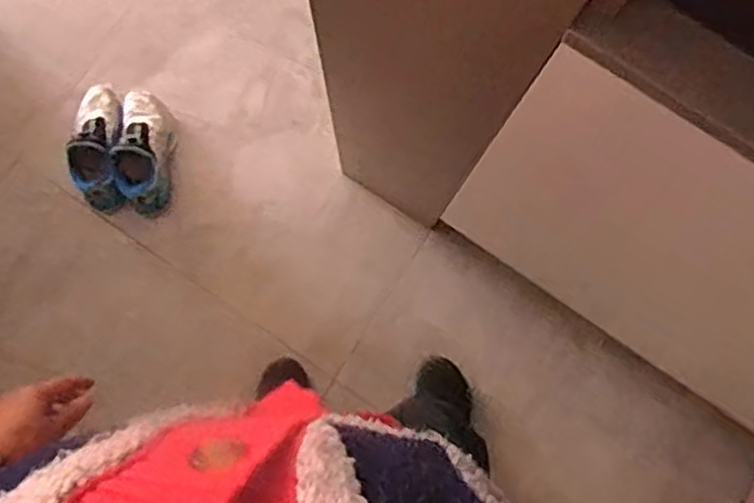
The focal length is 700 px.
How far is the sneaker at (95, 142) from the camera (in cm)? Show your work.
Edge pixels: (98, 84), (103, 213)
True span across the view ≈ 25.7 cm
Apparent span = √((103 - 98)² + (213 - 84)²) = 129 px
Distance from the camera = focal length × true span / apparent span = 700 × 25.7 / 129 = 139.5 cm
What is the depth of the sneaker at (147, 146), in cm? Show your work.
Edge pixels: (147, 92), (138, 214)
True span across the view ≈ 24.5 cm
Apparent span = √((147 - 138)² + (214 - 92)²) = 122 px
Distance from the camera = focal length × true span / apparent span = 700 × 24.5 / 122 = 140.6 cm
